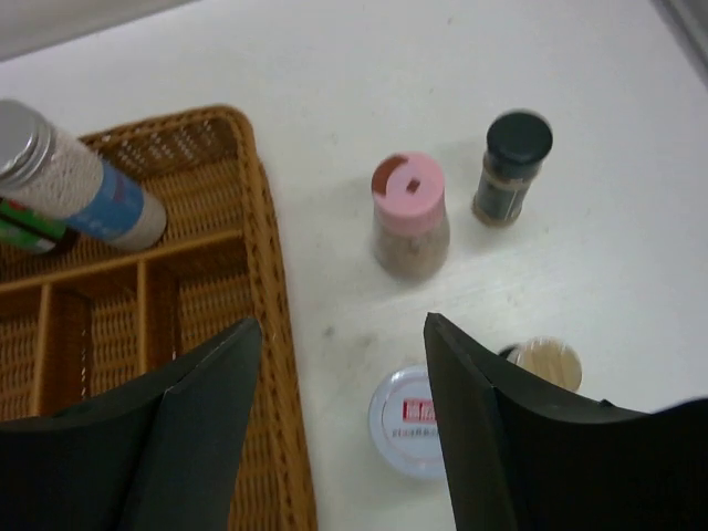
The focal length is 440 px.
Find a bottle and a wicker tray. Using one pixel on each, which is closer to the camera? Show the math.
Bottle: pixel (412, 226), depth ≈ 28.0 cm
Wicker tray: pixel (94, 315), depth ≈ 38.8 cm
Depths: 28.0 < 38.8
Answer: bottle
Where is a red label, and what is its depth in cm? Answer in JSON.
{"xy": [418, 409], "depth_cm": 24.4}
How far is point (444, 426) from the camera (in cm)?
12.0
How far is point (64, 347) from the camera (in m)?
0.350
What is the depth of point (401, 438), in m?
0.241
